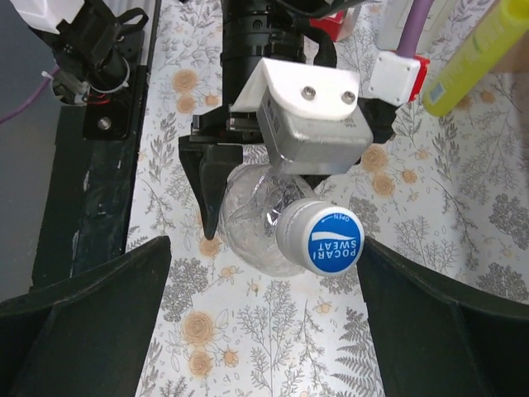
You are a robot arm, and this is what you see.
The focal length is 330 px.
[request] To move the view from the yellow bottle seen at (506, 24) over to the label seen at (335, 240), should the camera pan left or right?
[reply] left
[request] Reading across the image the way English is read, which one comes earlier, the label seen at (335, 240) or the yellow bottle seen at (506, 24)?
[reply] the label
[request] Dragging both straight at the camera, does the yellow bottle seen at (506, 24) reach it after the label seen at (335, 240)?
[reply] yes
